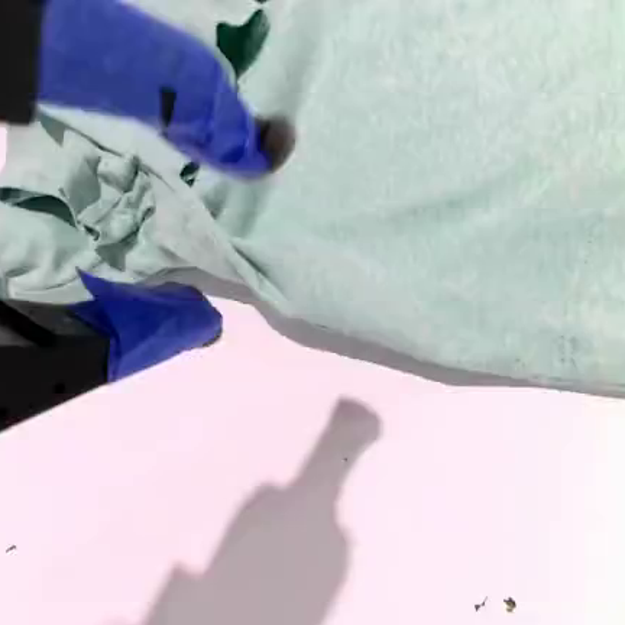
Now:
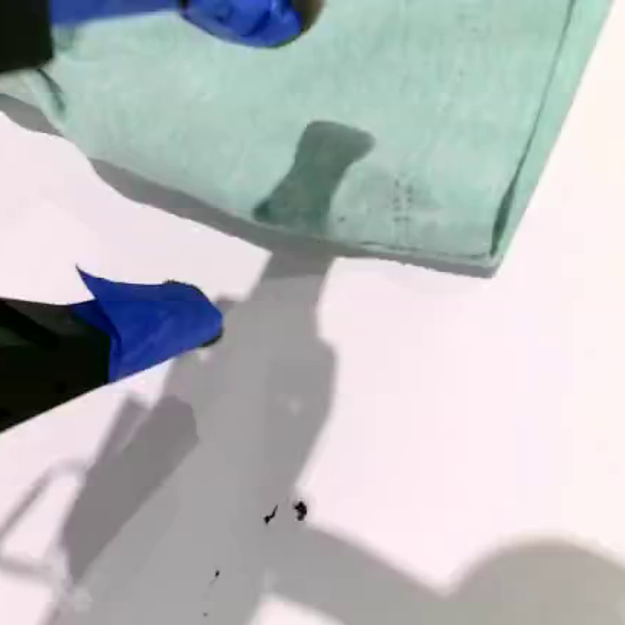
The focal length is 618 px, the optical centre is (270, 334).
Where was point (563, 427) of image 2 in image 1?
out of view
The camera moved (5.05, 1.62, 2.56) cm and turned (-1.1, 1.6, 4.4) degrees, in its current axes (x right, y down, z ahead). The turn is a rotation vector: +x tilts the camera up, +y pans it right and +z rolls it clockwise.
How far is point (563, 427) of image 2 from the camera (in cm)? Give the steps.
Match in image 1: out of view, so can't triangulate
Depth by eye ≈ 10.3 cm
